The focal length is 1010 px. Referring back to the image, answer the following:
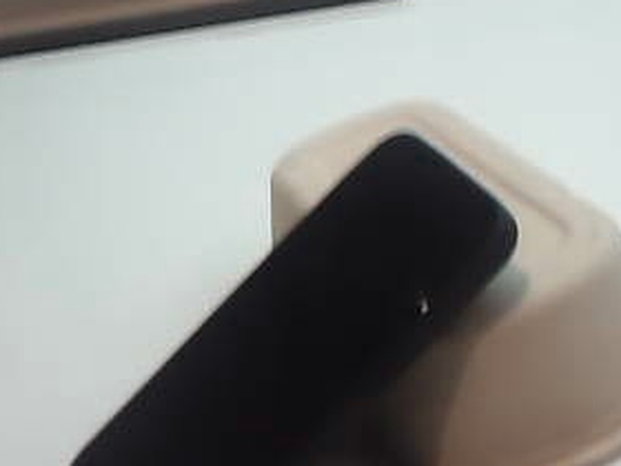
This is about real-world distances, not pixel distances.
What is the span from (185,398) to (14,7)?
58.1 cm

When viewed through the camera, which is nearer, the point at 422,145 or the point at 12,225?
the point at 422,145

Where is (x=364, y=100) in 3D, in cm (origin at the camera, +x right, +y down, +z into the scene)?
(2.9, -7.2, 54.4)

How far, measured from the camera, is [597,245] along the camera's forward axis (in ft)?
0.99

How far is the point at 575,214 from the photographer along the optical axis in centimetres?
31.8

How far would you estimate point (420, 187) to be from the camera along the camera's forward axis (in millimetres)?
310

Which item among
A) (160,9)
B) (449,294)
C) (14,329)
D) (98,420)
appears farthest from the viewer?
(160,9)

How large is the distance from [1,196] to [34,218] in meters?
0.04

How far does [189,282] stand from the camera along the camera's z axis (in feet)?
1.45

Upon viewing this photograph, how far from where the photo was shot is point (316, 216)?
335 millimetres

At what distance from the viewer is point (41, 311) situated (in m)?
0.45

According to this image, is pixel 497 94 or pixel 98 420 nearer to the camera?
pixel 98 420

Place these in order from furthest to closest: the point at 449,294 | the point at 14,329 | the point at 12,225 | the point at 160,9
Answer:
the point at 160,9 → the point at 12,225 → the point at 14,329 → the point at 449,294

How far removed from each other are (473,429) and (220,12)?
49.3cm

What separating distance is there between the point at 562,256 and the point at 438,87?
247 mm

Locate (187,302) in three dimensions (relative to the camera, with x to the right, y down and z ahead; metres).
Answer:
(-0.051, 0.028, 0.429)

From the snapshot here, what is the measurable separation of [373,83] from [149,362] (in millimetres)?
228

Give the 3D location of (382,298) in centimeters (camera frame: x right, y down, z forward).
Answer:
(2.1, 1.9, 30.1)

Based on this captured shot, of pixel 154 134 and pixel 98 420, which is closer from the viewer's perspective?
pixel 98 420

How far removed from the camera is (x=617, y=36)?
1.738 feet

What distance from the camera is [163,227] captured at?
48.8 cm

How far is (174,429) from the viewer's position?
1.050 ft

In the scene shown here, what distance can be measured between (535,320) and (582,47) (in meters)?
0.28
